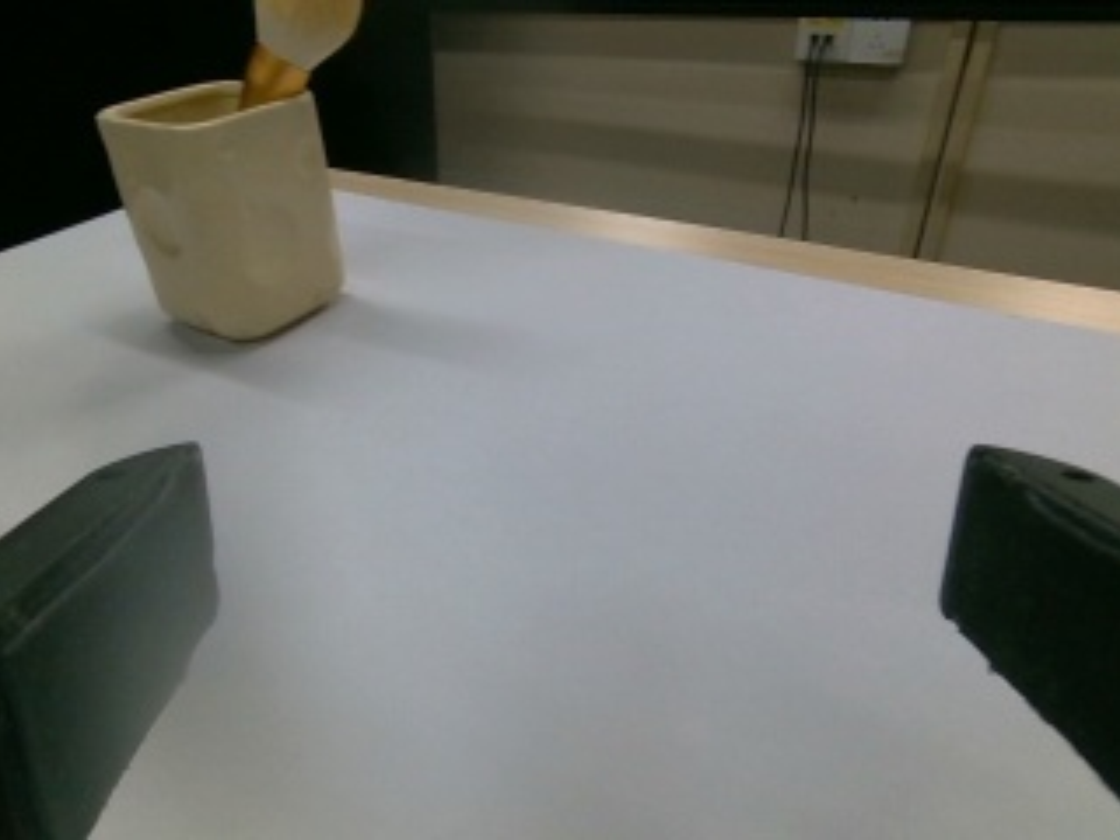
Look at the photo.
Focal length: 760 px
Would the cream ceramic square cup be narrow enough for fingers opened to 20cm?
Yes
Could you work out how the makeup brush seen at x=285, y=64 must move to reach the cream ceramic square cup seen at x=218, y=166, in terms of the camera's left/right, up/down and forward/back? [centimetres]
left: 2.4, then down: 5.3, then back: 1.7
